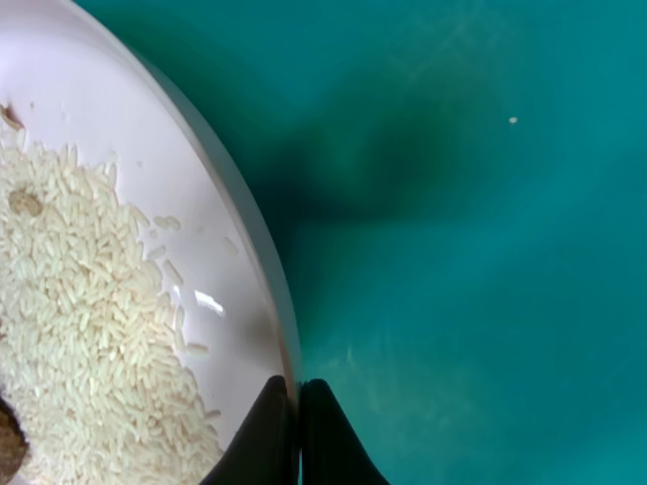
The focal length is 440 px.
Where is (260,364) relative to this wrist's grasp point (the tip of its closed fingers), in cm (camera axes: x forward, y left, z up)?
(1.7, 1.0, 0.3)

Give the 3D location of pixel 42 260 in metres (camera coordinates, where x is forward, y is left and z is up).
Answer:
(0.136, 0.091, -0.006)

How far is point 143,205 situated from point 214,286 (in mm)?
32

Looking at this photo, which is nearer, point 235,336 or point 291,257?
point 235,336

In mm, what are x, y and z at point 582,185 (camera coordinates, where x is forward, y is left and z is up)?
(129, -74, 16)

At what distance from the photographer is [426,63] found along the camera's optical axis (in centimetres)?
12.8

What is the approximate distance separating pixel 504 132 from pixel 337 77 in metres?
0.05

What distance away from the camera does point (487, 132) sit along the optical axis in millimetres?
130

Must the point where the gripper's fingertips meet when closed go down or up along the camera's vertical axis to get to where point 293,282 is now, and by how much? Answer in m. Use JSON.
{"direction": "up", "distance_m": 0.021}

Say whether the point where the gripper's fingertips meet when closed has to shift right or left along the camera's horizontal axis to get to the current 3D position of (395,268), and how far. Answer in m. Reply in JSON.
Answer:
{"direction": "right", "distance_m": 0.030}

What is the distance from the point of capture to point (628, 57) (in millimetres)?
121

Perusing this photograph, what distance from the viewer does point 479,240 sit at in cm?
13.7

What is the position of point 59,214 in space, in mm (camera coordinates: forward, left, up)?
(132, 83, 9)

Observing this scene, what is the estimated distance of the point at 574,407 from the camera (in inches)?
5.70

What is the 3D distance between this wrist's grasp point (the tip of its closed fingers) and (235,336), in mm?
28

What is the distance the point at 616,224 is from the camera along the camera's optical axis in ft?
0.43

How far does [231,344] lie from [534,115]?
0.348 ft

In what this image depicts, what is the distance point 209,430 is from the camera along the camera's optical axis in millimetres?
125

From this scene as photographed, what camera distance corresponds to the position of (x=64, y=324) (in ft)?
0.45

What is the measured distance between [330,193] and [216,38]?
0.06 meters

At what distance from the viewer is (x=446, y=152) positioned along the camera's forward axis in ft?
0.44

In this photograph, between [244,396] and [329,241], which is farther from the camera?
[329,241]

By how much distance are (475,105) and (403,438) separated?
114 mm

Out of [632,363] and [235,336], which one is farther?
[632,363]

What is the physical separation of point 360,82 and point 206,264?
0.230 ft
